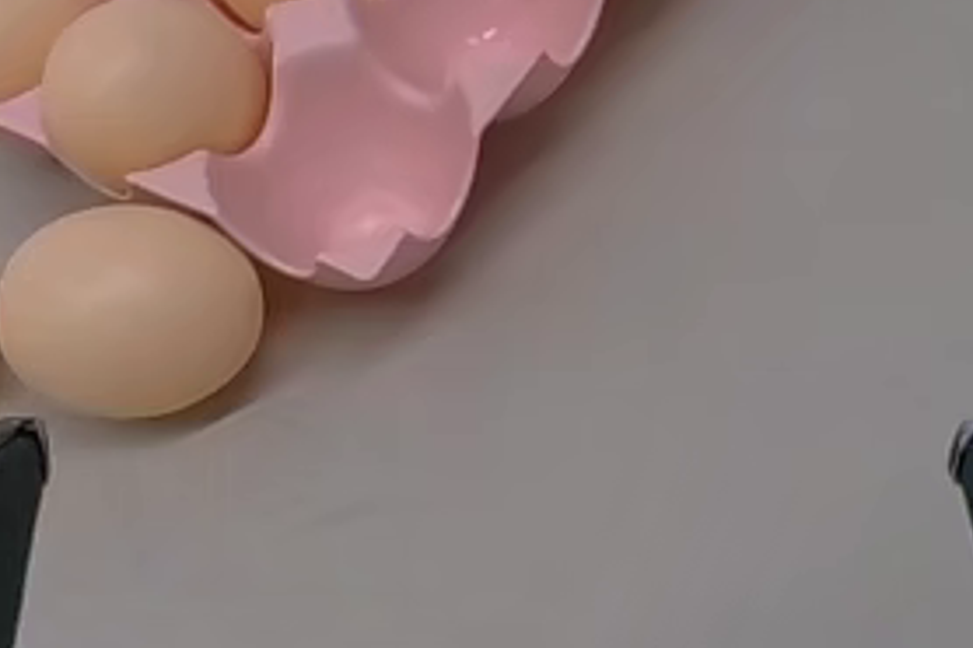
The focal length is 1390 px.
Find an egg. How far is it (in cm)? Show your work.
Position in the image: (127, 302)
Opposite edges: (131, 204), (131, 418)
Apparent size = 418 − 204 = 214 px
True size ≈ 3.8 cm
Depth = focal length × true size / apparent size = 1390 × 3.8 / 214 = 24.7 cm
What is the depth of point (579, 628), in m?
0.210
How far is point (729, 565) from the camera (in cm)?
20.9
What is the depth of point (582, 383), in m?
0.238
